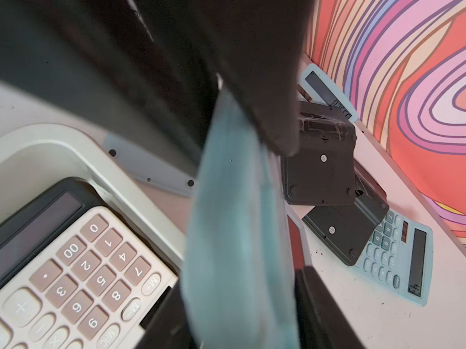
Report the depth value at the blue calculator at (395, 260).
Answer:
Maybe 0.399 m.
How far do I need to slide sideways to line up with the blue calculator at (395, 260)?
Answer:
About 0.221 m to the right, I think.
